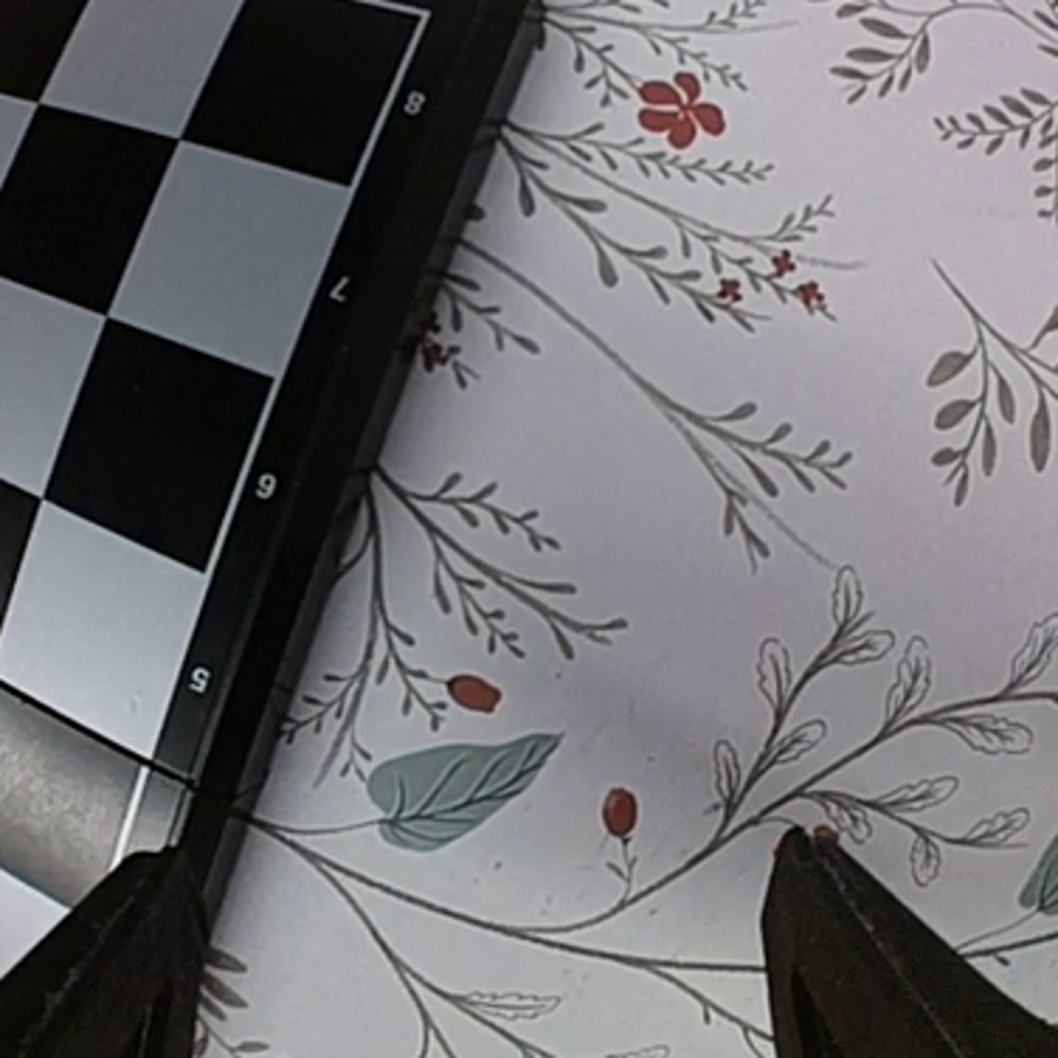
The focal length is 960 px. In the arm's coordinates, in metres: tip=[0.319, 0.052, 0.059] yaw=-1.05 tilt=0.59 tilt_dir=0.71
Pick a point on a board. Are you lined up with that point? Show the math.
Board: at (7, 218)
Going straight down, the gripper lands at: (518, 780)
Offset right in the picture ≈ -0.085 m
Offset up in the picture ≈ 0.095 m
Picture right, in the arm's axes = (cos(yaw), sin(yaw)) = (cos(-1.05), sin(-1.05)) = (0.498, -0.867)
Picture up, in the arm's axes = (-sin(yaw), cos(yaw)) = (0.867, 0.498)
Move = offset right × picture right + offset up × picture up = -0.085 × (0.498, -0.867) + 0.095 × (0.867, 0.498) = (0.040, 0.121) m
Goal = tip + move = (0.319, 0.052) + (0.040, 0.121) = (0.359, 0.173) m
Distance to move = √(0.040² + 0.121²) = 0.127 m
Lined up (within 0.02 m)? 0.127 ≥ 0.02, so no
